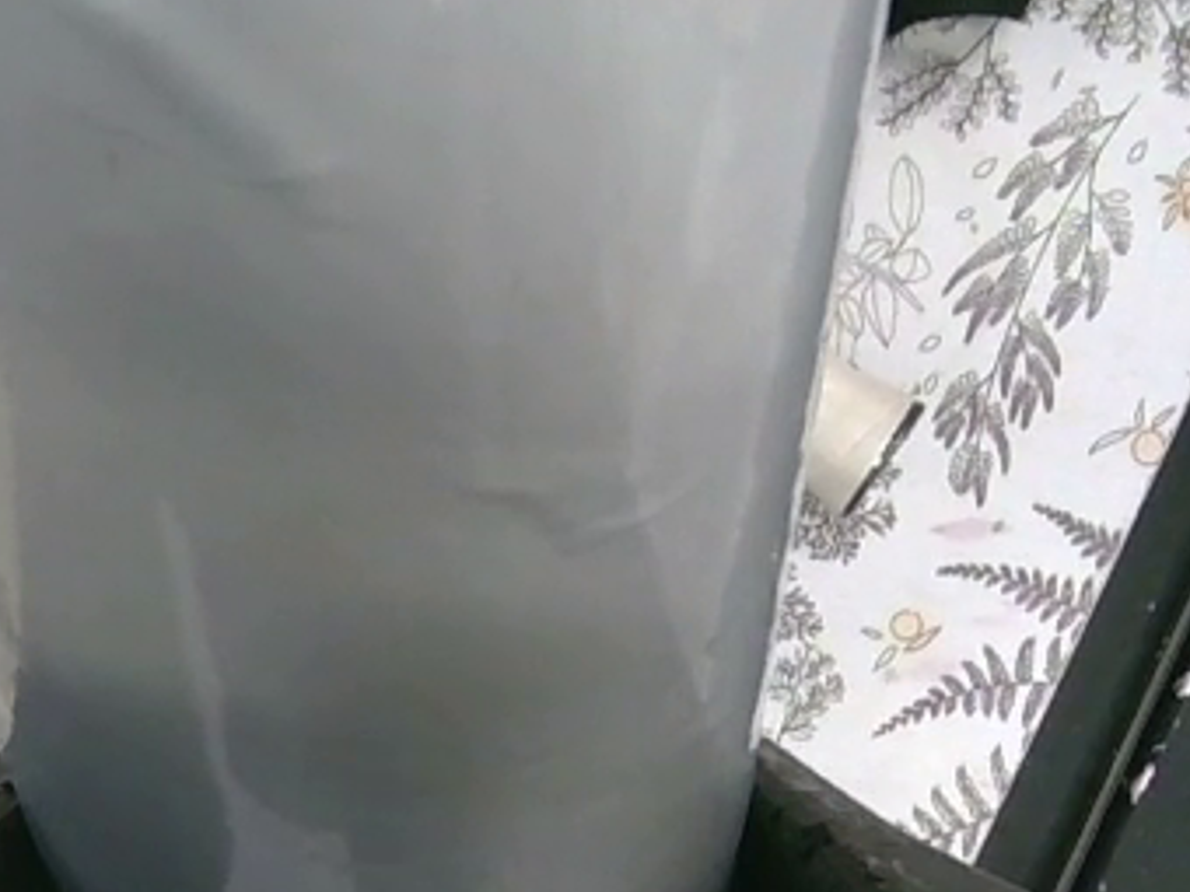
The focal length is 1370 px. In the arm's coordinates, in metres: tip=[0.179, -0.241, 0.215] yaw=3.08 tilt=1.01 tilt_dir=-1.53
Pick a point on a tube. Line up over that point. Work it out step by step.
Tube: pixel (292, 145)
Spot straight below the gripper: (400, 756)
Offset right in the picture ≈ 0.010 m (measured in the arm's xy plane; from this camera angle, the point appears left of the landing spot)
Offset up in the picture ≈ 0.025 m
Picture right, in the arm's axes = (cos(yaw), sin(yaw)) = (cos(3.08), sin(3.08)) = (-0.998, 0.062)
Picture up, in the arm's axes = (-sin(yaw), cos(yaw)) = (-0.062, -0.998)
Move = offset right × picture right + offset up × picture up = 0.010 × (-0.998, 0.062) + 0.025 × (-0.062, -0.998) = (-0.012, -0.024) m
Goal = tip + move = (0.179, -0.241) + (-0.012, -0.024) = (0.167, -0.265) m
Distance to move = √((-0.012)² + (-0.024)²) = 0.027 m
Already lined up (within 0.02 m)? 0.027 ≥ 0.02, so no
